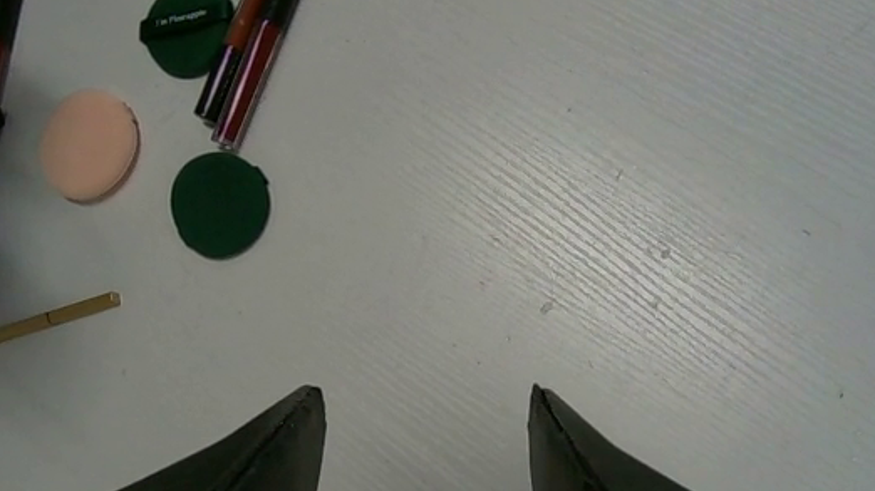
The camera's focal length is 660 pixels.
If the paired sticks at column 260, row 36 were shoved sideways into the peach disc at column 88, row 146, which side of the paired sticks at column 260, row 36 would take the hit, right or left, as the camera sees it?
Left.

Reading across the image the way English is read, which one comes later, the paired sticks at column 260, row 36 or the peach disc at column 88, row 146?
The paired sticks.

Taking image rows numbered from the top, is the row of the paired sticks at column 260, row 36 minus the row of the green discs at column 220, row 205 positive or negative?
Negative.

